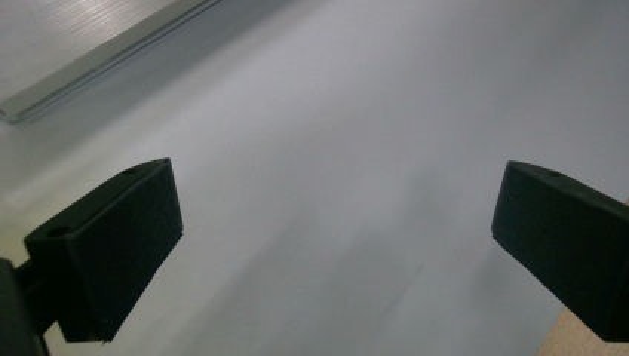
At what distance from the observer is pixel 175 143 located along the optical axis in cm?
16.2

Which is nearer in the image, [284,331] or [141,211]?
[141,211]

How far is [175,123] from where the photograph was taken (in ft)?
0.551

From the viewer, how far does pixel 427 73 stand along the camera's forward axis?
17.3 centimetres

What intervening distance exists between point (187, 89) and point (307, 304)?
5.24 inches

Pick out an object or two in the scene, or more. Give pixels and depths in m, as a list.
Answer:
- metal rail [112, 51]: 0.186 m

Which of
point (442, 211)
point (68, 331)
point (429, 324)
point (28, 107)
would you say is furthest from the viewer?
point (28, 107)

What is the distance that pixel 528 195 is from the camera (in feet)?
0.238

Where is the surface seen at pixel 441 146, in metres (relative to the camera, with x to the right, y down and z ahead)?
(0.060, -0.015, 0.150)

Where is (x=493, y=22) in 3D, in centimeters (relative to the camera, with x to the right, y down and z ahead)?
(10.6, -9.1, 18.7)

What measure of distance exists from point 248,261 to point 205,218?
0.093 feet

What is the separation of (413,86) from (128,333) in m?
0.168

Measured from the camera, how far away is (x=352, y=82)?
0.173 m

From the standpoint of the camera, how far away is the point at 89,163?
0.159m

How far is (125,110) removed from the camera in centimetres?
17.5

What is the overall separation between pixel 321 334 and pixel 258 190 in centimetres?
6.5

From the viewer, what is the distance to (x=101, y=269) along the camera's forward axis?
0.063 meters

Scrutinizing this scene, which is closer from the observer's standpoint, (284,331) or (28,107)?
(284,331)
